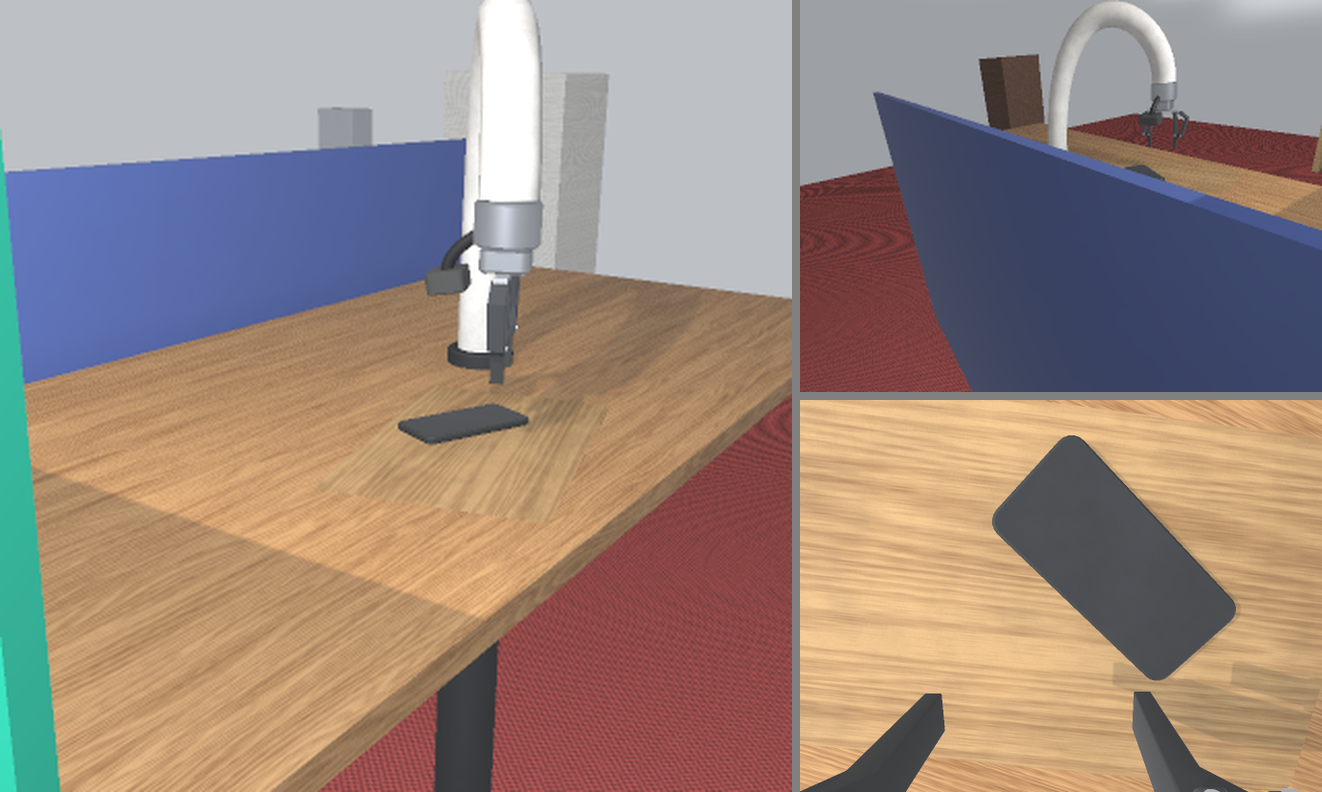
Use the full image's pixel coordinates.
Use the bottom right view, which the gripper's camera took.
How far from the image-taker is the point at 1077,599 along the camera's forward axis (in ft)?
0.50

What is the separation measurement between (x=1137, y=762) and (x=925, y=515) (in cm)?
20.7

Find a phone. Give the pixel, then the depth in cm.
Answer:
[1112, 559], 14.6 cm

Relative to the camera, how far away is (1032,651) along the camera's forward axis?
6.60 inches

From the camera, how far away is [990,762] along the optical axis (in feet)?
0.61

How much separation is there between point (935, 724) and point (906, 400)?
0.16 m

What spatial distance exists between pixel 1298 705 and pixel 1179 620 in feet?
0.34

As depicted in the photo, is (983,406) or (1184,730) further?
(1184,730)

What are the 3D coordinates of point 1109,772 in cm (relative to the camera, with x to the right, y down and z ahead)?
(3.3, 12.1, 18.5)

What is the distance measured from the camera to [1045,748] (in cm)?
18.2

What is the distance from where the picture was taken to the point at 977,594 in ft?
0.53

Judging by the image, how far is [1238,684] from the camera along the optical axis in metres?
0.17

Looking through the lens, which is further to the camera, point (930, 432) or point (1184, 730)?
point (1184, 730)

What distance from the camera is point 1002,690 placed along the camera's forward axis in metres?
0.17

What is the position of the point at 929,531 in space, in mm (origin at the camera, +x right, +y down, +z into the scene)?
(-76, -38, 154)

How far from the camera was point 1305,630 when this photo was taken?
16.0 cm

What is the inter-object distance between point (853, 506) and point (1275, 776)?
32.0 centimetres
